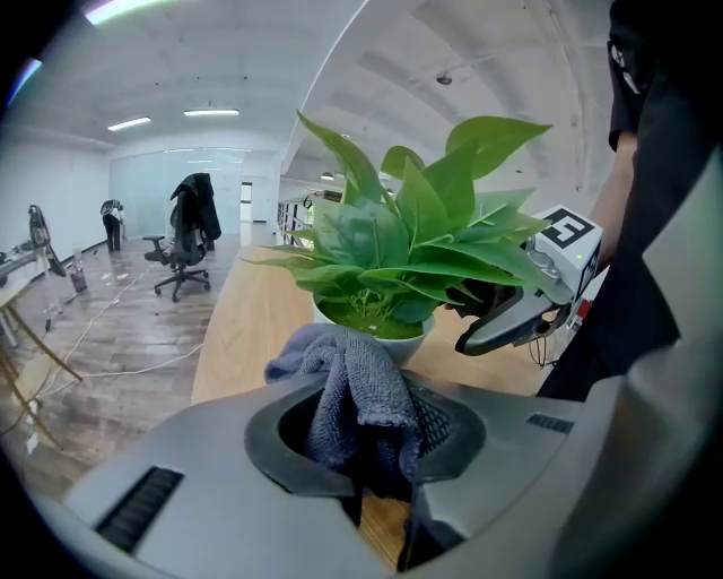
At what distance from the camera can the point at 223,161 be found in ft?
9.83

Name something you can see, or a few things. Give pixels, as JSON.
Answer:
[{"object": "office chair", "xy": [182, 251]}, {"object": "grey-blue cloth", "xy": [353, 387]}, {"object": "pot", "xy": [379, 331]}]

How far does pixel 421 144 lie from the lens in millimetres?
3991

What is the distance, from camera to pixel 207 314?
1.22 m

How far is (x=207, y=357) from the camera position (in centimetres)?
16.2

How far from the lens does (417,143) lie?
3984mm

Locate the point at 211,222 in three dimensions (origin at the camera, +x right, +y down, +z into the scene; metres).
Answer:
(-1.435, -0.656, 1.275)

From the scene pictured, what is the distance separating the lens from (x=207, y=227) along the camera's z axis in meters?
1.27

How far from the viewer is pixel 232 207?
3599 millimetres

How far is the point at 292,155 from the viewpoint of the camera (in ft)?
10.45

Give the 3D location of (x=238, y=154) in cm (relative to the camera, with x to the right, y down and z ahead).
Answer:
(-316.8, -354.5, 317.5)
